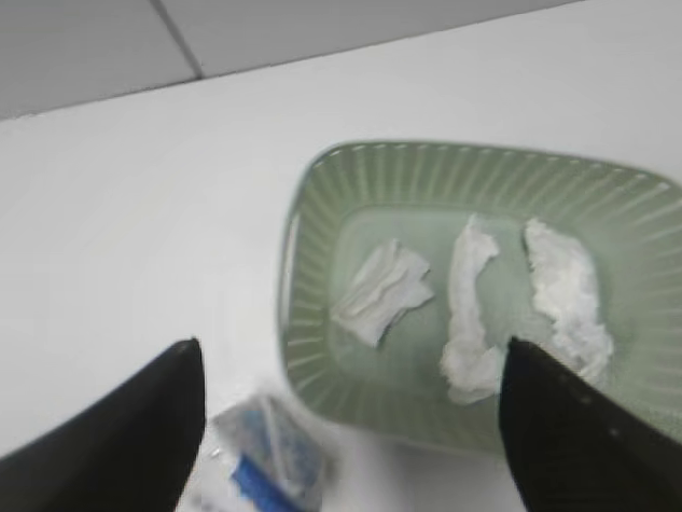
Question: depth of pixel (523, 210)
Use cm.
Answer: 34.7

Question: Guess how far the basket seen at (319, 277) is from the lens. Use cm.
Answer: 33.8

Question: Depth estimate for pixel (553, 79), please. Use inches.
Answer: 15.0

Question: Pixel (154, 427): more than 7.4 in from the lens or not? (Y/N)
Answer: N.

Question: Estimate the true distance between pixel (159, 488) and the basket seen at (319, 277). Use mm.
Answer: 243

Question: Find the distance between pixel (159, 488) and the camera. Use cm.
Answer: 9.7

